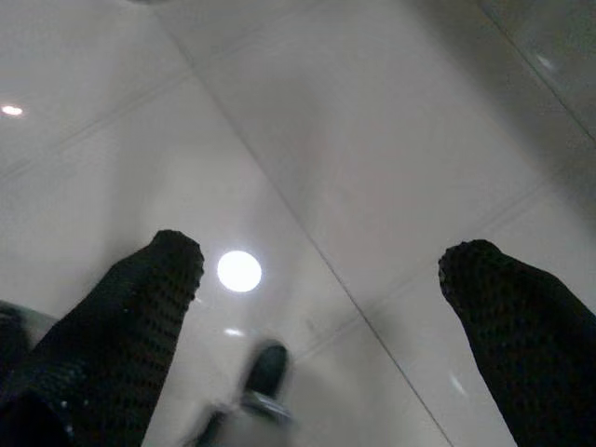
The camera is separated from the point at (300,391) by 0.618 m.
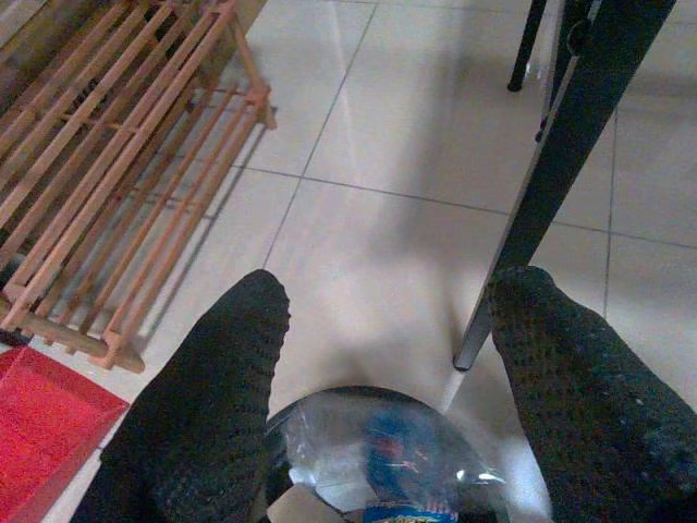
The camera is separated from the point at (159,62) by 0.802 m.
